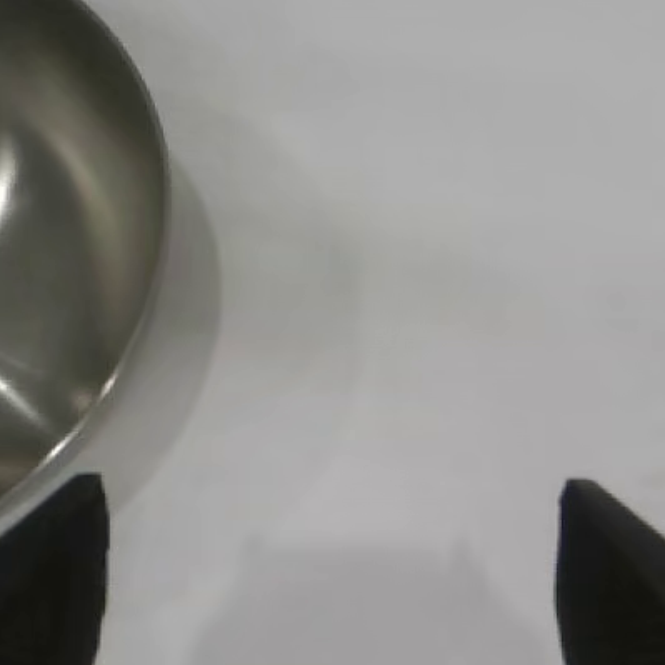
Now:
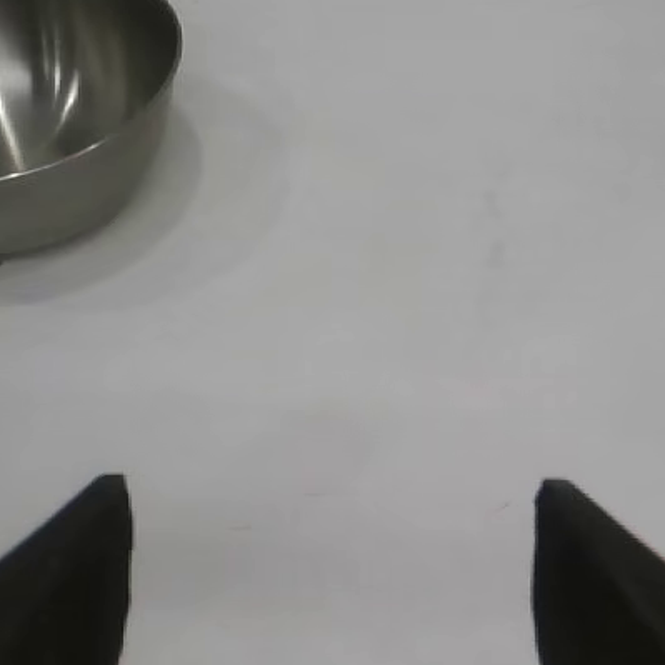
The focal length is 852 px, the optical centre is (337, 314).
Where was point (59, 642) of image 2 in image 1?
on the gripper
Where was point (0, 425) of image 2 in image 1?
out of view
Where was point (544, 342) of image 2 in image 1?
out of view
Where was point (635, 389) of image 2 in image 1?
out of view
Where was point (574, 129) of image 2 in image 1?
out of view
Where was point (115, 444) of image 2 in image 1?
out of view
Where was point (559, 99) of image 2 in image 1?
out of view
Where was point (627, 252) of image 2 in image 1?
out of view
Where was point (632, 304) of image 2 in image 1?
out of view
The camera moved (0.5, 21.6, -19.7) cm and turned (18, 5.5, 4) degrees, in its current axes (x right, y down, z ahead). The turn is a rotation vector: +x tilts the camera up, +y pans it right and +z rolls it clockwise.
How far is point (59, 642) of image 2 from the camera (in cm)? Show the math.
In image 1: it moves with the camera, so can't triangulate
Depth by eye ≈ 9.3 cm
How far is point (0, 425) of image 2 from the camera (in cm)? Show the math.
In image 1: out of view, so can't triangulate
Depth by eye ≈ 39.6 cm
